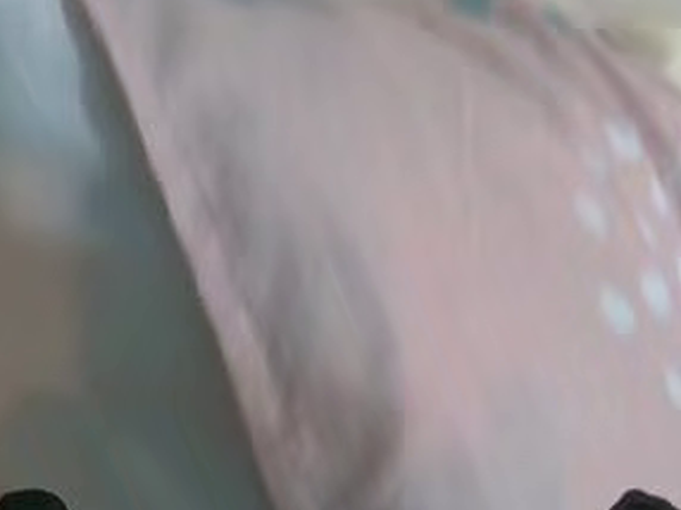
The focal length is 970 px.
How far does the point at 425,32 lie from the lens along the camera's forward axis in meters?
0.23

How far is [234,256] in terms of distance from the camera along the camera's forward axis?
145 millimetres

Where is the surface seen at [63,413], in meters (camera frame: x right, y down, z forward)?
(-0.044, 0.025, 0.148)

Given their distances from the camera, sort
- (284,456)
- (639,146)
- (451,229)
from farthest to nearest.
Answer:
1. (639,146)
2. (451,229)
3. (284,456)

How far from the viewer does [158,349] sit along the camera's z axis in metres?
0.14

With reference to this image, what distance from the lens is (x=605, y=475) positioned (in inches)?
7.24

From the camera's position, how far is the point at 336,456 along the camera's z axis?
144 mm

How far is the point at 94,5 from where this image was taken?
14.4cm

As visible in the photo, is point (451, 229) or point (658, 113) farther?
point (658, 113)

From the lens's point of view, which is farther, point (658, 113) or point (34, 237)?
point (658, 113)

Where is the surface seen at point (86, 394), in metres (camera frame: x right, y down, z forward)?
(-0.039, 0.022, 0.147)

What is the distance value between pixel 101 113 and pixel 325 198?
0.123ft

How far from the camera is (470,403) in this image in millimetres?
160

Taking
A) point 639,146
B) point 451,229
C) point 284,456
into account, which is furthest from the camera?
point 639,146

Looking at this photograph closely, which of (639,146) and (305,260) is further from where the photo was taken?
(639,146)

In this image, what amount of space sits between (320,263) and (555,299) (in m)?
0.07

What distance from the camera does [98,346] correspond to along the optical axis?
0.479ft

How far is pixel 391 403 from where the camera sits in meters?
0.15

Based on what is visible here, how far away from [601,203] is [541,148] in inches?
0.86

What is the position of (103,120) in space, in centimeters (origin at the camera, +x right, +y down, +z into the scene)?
(-3.5, -1.9, 14.3)

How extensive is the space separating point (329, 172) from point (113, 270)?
0.131 feet

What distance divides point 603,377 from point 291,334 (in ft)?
0.27

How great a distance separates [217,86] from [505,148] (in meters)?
0.08
